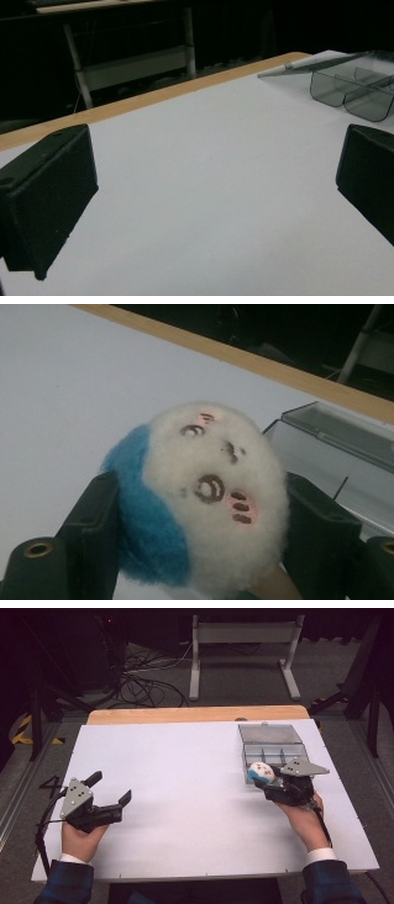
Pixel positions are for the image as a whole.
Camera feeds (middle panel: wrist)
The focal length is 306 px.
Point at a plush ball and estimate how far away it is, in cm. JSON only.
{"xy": [201, 497], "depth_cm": 6.6}
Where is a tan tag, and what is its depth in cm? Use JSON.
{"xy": [280, 592], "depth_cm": 7.4}
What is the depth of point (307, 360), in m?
1.787
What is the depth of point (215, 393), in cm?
33.3
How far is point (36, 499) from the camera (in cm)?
21.8
